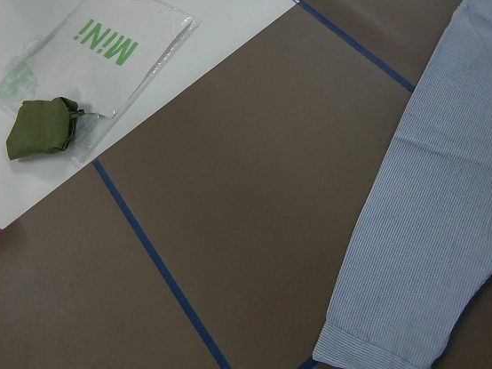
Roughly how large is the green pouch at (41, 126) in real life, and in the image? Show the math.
Physical size ≈ 12.3 cm
Opposite edges: (10, 131), (75, 122)
Apparent size = √((75 − 10)² + (131 − 122)²) = 66 px
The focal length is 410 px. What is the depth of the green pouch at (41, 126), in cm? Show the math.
Depth = focal length × physical size ÷ apparent size = 410 × 12.3 ÷ 66 = 76.4 cm
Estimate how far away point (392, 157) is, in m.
0.518
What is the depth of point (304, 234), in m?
0.503
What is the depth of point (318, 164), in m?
0.536
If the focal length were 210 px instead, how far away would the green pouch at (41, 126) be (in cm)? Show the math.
Depth = focal length × physical size ÷ apparent size = 210 × 12.3 ÷ 66 = 39.1 cm
